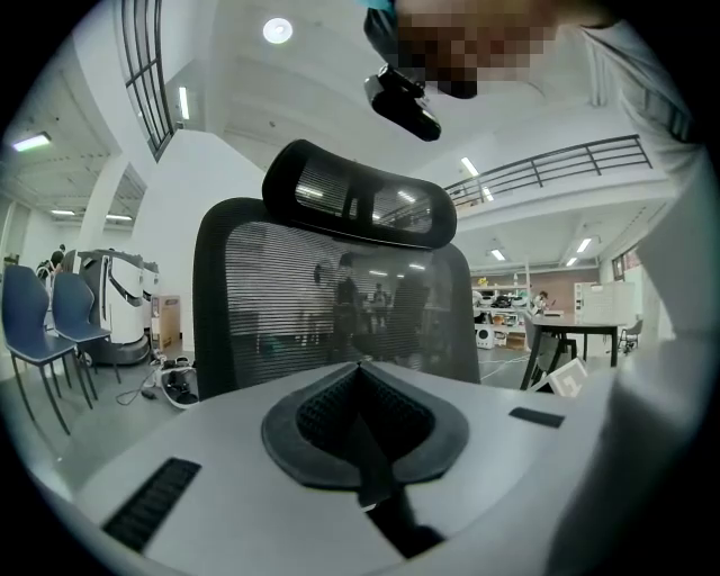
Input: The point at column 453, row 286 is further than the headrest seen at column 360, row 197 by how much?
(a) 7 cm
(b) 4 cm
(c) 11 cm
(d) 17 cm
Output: (a) 7 cm
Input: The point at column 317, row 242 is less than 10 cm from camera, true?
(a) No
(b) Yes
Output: (a) No
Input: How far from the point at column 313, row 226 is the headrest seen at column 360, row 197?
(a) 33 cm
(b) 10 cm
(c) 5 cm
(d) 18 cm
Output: (b) 10 cm
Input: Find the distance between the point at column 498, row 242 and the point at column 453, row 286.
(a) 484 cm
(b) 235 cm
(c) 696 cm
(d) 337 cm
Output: (a) 484 cm
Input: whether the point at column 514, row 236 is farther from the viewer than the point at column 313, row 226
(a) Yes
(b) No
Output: (a) Yes
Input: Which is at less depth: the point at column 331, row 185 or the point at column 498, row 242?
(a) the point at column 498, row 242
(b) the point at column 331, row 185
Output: (b) the point at column 331, row 185
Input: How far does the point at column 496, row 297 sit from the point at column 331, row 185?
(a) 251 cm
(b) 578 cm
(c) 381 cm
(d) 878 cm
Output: (c) 381 cm
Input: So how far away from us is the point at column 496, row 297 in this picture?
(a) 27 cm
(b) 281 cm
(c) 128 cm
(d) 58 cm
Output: (b) 281 cm
